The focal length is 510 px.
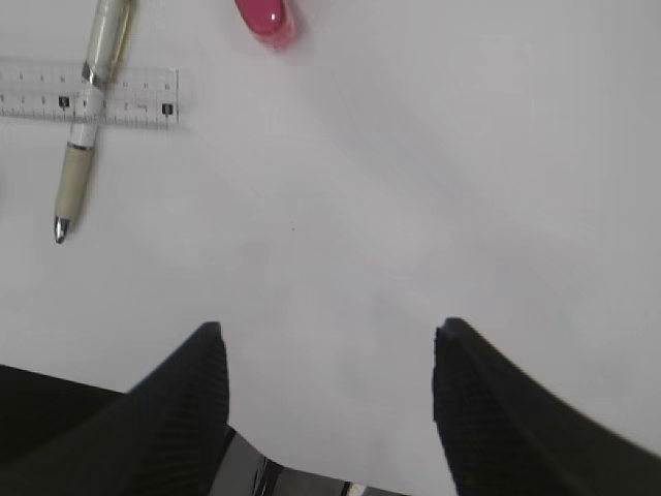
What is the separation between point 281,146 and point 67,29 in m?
0.117

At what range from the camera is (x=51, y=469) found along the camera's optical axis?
65 mm

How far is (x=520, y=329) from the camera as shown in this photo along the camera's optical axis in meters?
0.282

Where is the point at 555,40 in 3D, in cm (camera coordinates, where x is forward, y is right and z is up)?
(24.6, 10.7, 9.0)

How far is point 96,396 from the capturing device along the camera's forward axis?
299mm

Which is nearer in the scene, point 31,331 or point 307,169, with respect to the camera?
point 307,169

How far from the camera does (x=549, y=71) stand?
24.9 cm

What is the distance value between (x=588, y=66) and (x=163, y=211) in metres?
0.226

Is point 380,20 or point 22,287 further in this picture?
point 22,287

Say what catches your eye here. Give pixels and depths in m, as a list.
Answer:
- pink sharpener (266, 19): 0.212 m

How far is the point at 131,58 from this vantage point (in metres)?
0.251

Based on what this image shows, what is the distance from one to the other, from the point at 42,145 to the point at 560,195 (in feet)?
0.879

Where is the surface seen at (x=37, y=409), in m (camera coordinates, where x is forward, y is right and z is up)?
(0.301, -0.174, -0.107)

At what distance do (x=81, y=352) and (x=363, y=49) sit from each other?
0.749 feet

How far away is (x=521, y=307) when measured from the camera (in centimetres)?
27.9

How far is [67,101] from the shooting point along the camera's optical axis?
24.6 centimetres

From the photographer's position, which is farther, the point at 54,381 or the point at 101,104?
the point at 54,381

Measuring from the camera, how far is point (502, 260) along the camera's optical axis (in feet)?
0.895
